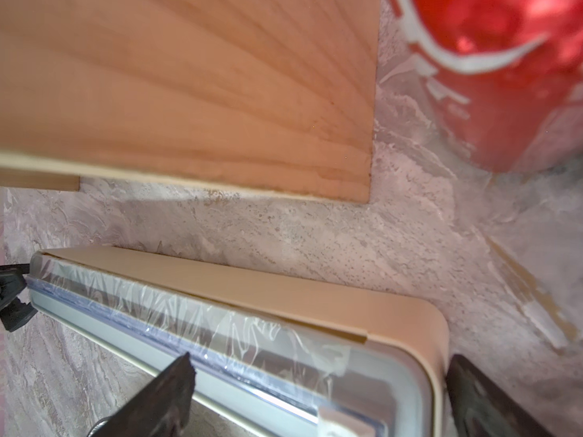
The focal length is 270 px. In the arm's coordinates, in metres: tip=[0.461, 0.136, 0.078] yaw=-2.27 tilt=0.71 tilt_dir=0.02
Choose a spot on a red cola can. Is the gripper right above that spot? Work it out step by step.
Red cola can: at (554, 67)
Going straight down, the gripper lands at: (328, 362)
Gap right in the picture ≈ 0.058 m
Gap up in the picture ≈ 0.069 m
Picture right, in the arm's axes = (cos(yaw), sin(yaw)) = (cos(-2.27), sin(-2.27)) = (-0.644, -0.765)
Picture up, in the arm's axes = (-sin(yaw), cos(yaw)) = (0.765, -0.644)
Move = gap right × picture right + gap up × picture up = 0.058 × (-0.644, -0.765) + 0.069 × (0.765, -0.644) = (0.015, -0.089) m
New position = tip + move = (0.461, 0.136) + (0.015, -0.089) = (0.476, 0.047) m
Length of the move = √(0.015² + (-0.089)²) = 0.090 m
Lined up (within 0.02 m)? 0.090 ≥ 0.02, so no
